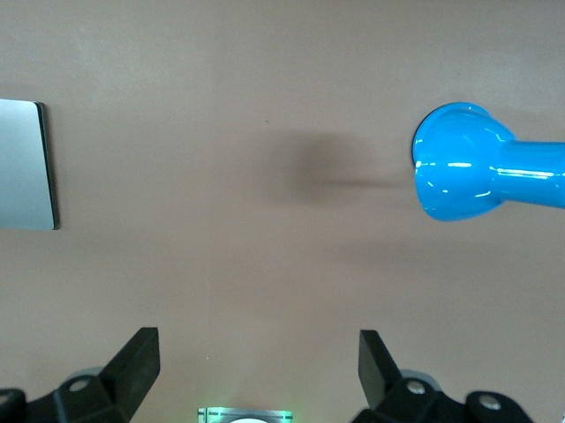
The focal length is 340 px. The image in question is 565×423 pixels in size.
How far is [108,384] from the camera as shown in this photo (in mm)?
113

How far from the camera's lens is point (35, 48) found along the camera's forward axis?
51.2 cm

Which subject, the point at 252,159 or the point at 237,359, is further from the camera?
the point at 237,359

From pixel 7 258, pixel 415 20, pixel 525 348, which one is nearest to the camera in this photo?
pixel 415 20

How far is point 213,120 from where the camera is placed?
545 millimetres

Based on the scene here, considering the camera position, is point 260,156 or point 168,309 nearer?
point 260,156

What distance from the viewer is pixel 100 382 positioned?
0.363 ft

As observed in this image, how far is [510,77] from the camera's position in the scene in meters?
0.533

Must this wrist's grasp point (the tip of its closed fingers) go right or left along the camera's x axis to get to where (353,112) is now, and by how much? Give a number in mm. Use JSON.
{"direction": "right", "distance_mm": 121}

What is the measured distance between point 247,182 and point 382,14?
13.00 inches

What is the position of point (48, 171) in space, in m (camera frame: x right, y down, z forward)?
(-0.389, -0.069, 0.558)

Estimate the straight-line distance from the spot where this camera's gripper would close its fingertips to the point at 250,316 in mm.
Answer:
502

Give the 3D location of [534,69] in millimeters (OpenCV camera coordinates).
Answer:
(391, -226, 530)

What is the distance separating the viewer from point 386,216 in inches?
23.36

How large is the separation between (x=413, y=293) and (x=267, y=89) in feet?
1.466

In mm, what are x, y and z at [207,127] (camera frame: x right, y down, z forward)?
(-125, -138, 548)

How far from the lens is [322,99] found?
0.538 meters

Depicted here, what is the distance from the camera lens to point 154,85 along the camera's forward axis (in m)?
0.529

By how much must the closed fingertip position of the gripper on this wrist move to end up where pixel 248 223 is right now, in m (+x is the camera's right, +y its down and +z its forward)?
(-0.052, -0.041, 0.429)

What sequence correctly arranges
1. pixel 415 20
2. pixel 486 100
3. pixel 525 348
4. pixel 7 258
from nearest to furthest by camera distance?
pixel 415 20, pixel 486 100, pixel 7 258, pixel 525 348

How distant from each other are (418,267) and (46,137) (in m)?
0.671

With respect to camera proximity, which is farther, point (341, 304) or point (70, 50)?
point (341, 304)

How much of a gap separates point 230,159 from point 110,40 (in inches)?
9.82

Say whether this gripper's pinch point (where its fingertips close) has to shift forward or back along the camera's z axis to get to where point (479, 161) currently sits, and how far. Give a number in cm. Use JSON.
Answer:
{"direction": "forward", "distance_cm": 16.1}

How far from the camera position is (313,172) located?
1.871 ft

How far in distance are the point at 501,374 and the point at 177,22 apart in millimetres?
879

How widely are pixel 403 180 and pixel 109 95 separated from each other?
0.495 meters
